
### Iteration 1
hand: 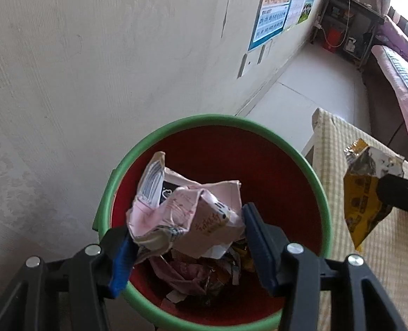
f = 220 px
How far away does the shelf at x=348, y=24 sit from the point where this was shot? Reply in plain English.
Estimated at 163.8 cm.
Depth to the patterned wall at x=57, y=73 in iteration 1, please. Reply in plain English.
Estimated at 17.1 cm.
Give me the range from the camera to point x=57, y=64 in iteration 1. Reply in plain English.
The camera is 16.5 cm from point x=57, y=64 in iteration 1.

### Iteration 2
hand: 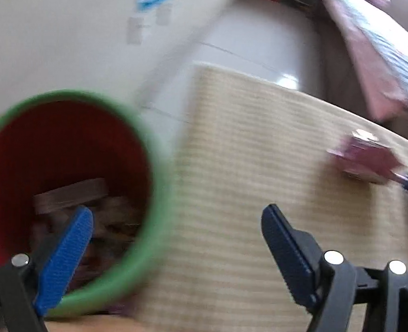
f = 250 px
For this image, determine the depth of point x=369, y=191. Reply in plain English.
Estimated at 33.0 cm.
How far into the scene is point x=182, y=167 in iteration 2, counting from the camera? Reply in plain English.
Looks like 28.2 cm.
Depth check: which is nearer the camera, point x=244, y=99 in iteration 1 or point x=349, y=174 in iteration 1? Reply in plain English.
Point x=349, y=174 in iteration 1, I think.
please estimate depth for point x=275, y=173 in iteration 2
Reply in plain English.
Looks like 30.8 cm.
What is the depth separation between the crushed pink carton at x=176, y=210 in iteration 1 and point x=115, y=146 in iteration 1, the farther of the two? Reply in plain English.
23.6 cm.
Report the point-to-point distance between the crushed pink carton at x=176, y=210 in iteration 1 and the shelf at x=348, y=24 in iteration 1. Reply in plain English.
It's about 277.1 cm.
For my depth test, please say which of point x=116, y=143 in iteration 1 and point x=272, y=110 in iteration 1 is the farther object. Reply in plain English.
My answer is point x=272, y=110 in iteration 1.
